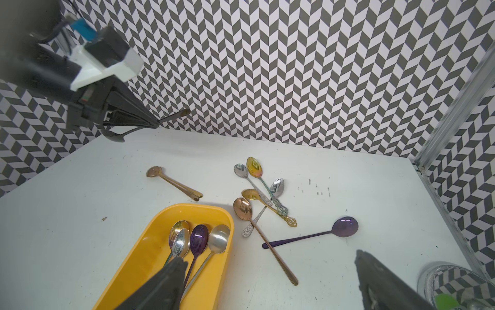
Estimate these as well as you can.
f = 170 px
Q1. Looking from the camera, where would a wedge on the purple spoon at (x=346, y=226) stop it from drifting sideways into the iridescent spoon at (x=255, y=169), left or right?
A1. left

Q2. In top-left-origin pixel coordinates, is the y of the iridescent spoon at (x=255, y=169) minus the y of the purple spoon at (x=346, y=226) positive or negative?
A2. negative

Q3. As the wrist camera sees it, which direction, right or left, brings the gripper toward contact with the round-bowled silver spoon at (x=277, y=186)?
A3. right

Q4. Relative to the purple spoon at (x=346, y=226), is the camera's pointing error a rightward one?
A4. no

